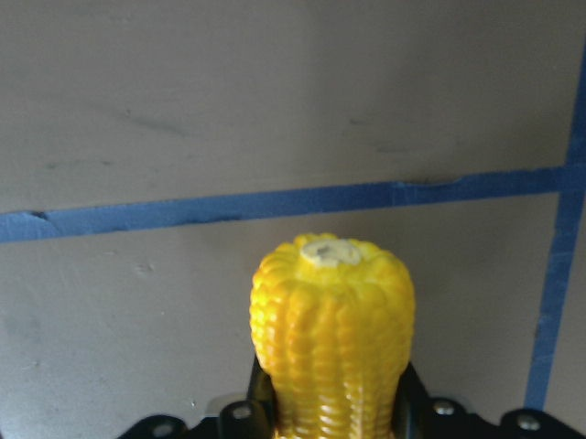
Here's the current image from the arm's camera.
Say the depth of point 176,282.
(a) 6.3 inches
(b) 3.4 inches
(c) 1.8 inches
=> (a)
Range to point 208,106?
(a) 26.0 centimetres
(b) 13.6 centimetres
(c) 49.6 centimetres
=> (b)
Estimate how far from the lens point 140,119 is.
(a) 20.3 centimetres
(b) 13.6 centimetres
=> (b)
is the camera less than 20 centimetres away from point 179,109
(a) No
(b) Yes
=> (b)
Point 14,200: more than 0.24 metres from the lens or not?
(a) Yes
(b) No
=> (b)
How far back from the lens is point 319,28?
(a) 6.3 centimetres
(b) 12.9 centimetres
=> (b)
